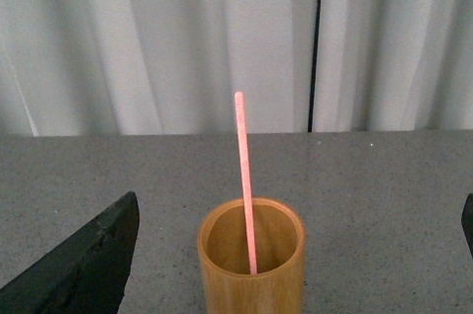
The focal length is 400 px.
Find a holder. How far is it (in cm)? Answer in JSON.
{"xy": [251, 278], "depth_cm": 25.9}
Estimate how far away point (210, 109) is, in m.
0.661
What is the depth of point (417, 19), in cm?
55.4
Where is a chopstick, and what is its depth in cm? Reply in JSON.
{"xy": [245, 181], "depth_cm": 31.3}
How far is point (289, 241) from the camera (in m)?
0.311
